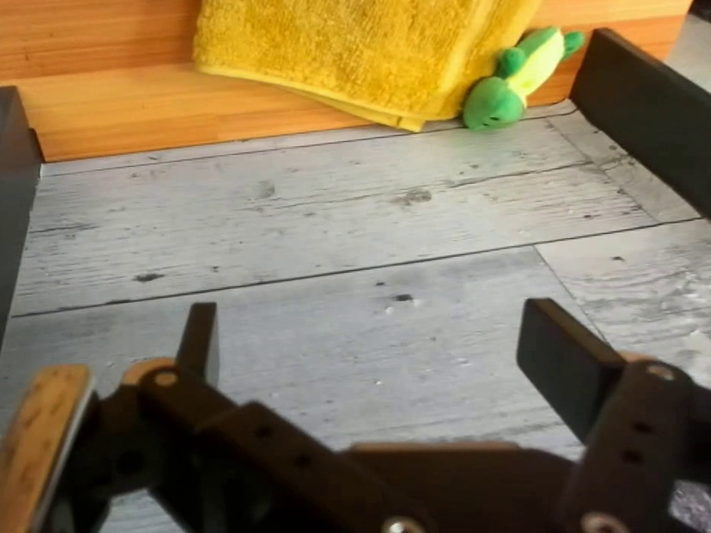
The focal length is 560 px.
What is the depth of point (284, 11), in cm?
27.3
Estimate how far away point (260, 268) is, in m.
0.25
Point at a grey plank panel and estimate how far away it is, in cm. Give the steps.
Position in the image: (289, 213)
Edge pixels: (27, 246), (602, 168)
Apparent span = √((602 - 27)² + (246 - 168)²) = 580 px
Real span ≈ 30.1 cm
Distance = focal length × real span / apparent span = 560 × 30.1 / 580 = 29.1 cm
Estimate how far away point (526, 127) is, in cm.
33.5
